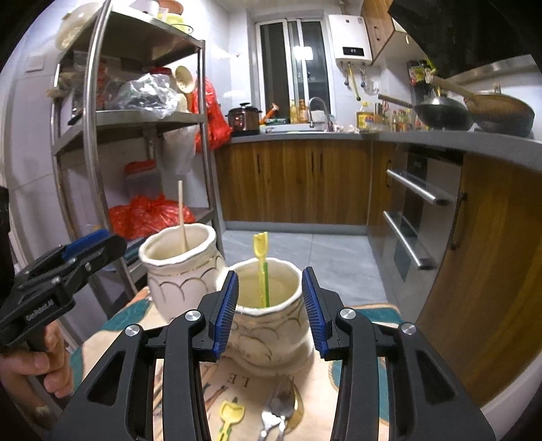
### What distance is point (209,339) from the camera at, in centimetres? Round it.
7 cm from the camera.

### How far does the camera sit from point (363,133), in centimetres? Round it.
Depth: 122 cm.

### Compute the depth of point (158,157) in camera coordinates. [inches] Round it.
Depth: 37 in.

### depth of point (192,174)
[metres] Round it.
The depth is 1.30 m.

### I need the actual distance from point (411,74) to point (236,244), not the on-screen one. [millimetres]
roughly 1968 mm

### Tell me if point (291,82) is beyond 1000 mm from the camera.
Yes.

